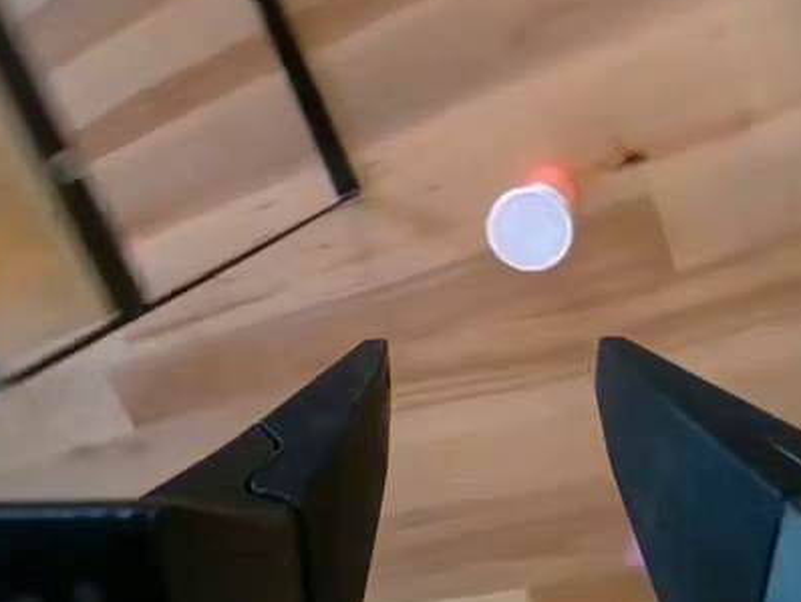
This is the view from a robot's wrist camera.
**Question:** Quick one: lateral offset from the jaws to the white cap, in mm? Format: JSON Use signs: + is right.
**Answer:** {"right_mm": 17}

